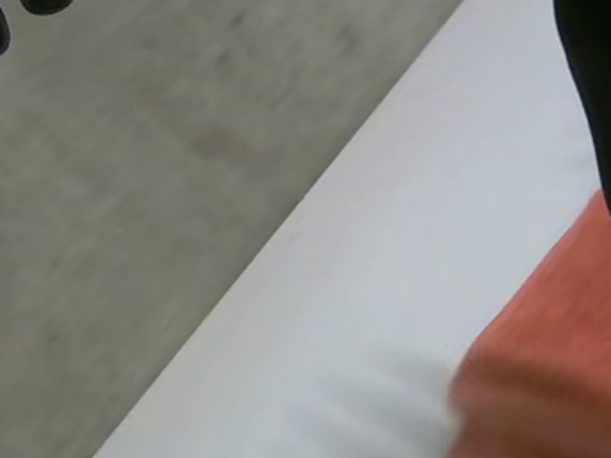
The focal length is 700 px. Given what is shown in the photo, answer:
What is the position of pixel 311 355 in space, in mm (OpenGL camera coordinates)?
(3, -82, -455)

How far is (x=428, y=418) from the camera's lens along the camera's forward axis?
329 millimetres

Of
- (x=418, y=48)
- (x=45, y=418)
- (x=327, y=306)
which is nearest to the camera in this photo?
(x=327, y=306)

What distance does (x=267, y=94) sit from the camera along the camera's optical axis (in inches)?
27.24

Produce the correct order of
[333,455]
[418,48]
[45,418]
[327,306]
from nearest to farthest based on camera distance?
[333,455] < [327,306] < [45,418] < [418,48]

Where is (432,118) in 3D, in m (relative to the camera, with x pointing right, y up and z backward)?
(0.105, 0.093, -0.590)

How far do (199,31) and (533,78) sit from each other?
32.0 centimetres

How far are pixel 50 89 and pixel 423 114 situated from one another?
332 mm

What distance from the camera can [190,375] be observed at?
0.593m

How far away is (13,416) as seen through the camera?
0.605 metres

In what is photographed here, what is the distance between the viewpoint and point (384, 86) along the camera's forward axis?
745 millimetres

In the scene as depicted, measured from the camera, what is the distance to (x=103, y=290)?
24.95 inches

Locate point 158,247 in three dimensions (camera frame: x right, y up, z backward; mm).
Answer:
(-139, -18, -654)

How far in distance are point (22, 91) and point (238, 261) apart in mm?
257

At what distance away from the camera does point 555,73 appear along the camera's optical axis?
1.567ft

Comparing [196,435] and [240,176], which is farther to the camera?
[240,176]

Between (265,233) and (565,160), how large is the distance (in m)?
0.357

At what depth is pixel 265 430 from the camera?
430mm

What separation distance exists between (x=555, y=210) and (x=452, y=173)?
0.123 m

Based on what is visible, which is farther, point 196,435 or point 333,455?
point 196,435

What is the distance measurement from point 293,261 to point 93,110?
230mm

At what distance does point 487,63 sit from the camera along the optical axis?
0.584 m
